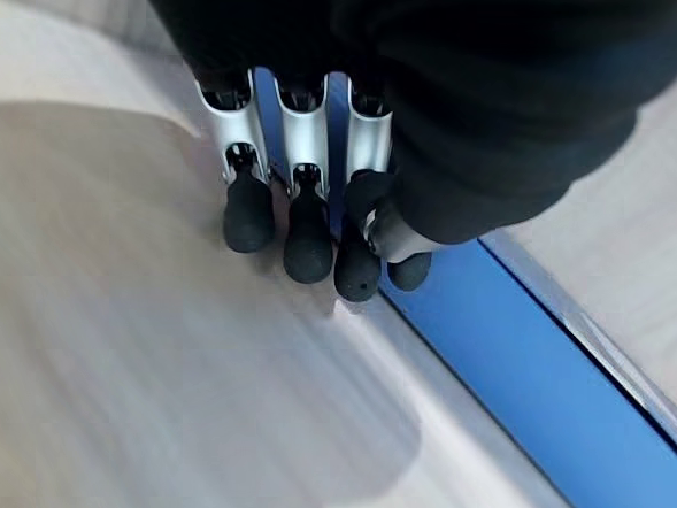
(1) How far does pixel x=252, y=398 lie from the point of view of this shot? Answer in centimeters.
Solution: About 8.6 cm.
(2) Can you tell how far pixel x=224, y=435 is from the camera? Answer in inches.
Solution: About 3.0 in.
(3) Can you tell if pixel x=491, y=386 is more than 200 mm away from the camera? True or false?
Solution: False.
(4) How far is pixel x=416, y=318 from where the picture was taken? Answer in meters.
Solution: About 0.153 m.
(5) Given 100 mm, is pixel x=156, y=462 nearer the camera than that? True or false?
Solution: True.
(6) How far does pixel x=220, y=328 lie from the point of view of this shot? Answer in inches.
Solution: About 3.7 in.
